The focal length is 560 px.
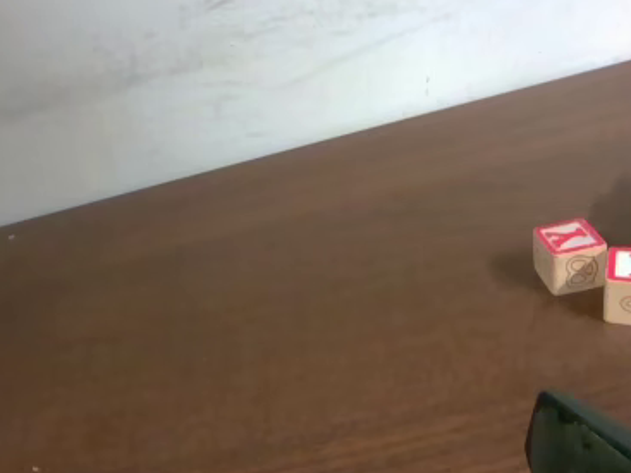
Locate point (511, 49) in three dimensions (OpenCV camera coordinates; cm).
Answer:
(20.4, -19.7, 60.5)

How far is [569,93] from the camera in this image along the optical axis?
1.919 feet

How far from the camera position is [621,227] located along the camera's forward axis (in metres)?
0.39

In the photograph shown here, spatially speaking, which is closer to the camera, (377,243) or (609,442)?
(609,442)

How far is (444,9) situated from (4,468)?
55.3 centimetres

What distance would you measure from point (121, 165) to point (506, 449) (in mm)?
516

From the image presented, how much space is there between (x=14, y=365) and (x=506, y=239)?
38.2cm

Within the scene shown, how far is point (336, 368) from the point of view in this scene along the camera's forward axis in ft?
1.13

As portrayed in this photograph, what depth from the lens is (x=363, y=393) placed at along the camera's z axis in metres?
0.32

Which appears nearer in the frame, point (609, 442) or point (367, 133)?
point (609, 442)

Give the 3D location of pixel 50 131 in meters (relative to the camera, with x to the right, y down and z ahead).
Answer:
(-0.303, -0.120, 0.609)

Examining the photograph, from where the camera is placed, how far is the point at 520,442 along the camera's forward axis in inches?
10.94

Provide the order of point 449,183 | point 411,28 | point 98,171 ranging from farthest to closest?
point 98,171
point 411,28
point 449,183

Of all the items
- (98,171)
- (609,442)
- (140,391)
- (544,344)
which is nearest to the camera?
(609,442)

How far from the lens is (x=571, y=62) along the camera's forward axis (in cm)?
61.9

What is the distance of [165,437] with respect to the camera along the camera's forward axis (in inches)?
12.80

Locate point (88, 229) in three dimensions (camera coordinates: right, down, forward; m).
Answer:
(-0.248, -0.008, 0.589)

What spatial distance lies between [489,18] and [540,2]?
0.05 meters

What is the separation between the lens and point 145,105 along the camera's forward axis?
602mm

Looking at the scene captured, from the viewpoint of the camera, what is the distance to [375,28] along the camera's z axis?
0.58m

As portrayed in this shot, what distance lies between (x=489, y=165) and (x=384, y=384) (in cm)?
25.5

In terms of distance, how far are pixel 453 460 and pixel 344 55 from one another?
0.44m

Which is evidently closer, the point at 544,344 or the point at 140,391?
the point at 544,344
